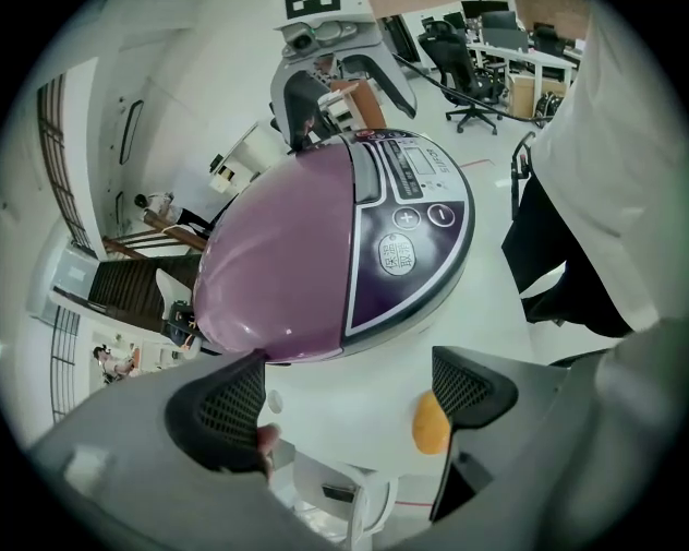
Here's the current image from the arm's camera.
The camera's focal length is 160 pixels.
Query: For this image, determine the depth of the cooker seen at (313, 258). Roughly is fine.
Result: about 0.09 metres
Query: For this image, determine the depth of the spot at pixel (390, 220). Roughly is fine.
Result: about 0.08 metres
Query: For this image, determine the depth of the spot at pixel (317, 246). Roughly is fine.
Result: about 0.10 metres
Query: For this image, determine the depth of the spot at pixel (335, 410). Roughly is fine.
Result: about 0.26 metres
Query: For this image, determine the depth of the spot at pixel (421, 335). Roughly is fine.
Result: about 0.24 metres
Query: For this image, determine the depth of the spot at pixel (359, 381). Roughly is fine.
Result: about 0.26 metres
